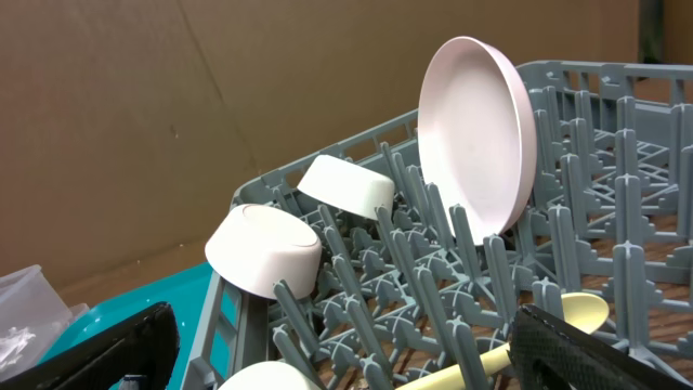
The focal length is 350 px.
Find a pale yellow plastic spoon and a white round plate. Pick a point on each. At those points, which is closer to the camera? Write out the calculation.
Pale yellow plastic spoon: at (586, 308), depth ~ 23.2 cm
White round plate: at (478, 130), depth ~ 34.0 cm
Comparison: 23.2 < 34.0
Closer: pale yellow plastic spoon
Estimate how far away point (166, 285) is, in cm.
53.4
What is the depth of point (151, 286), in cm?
53.5
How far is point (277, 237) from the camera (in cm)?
33.0
